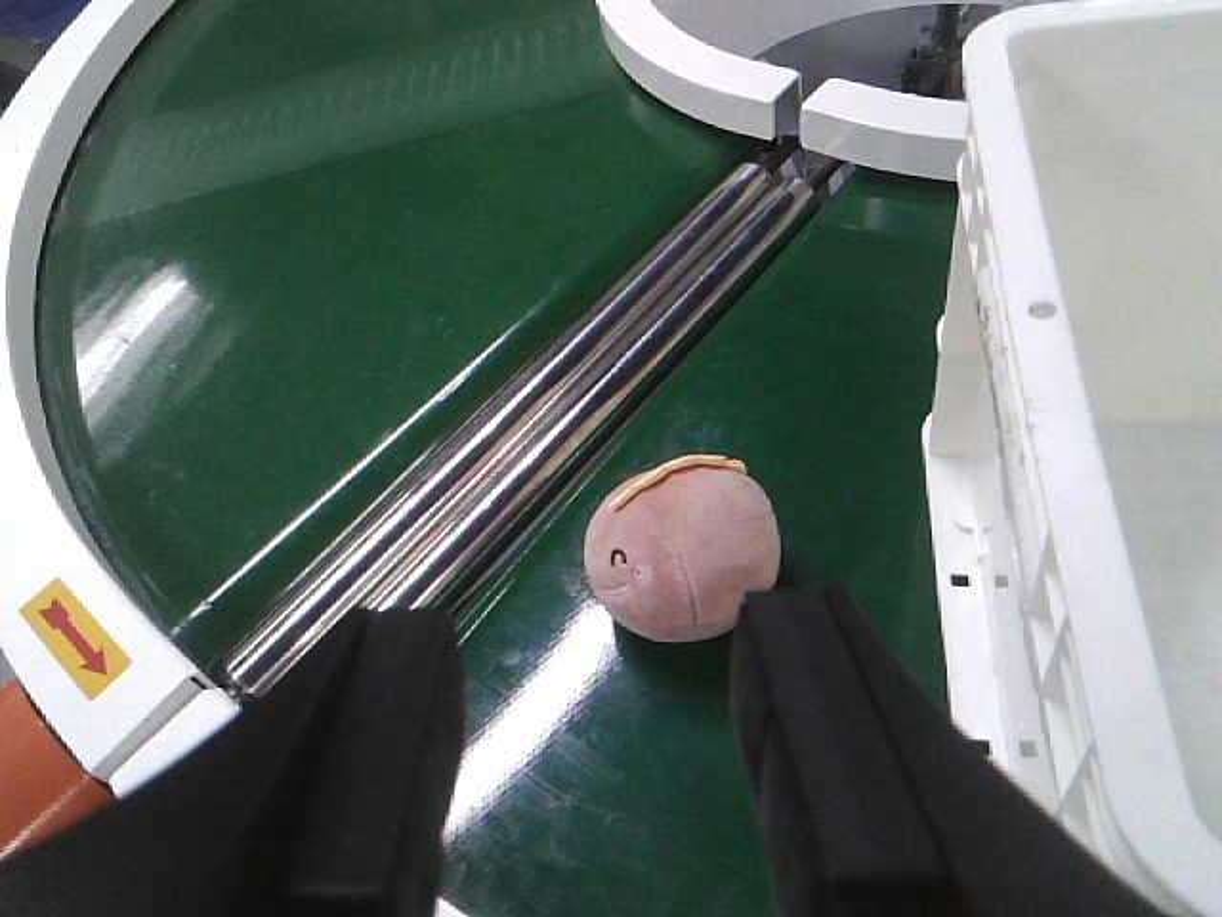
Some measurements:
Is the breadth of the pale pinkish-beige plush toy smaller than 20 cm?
yes
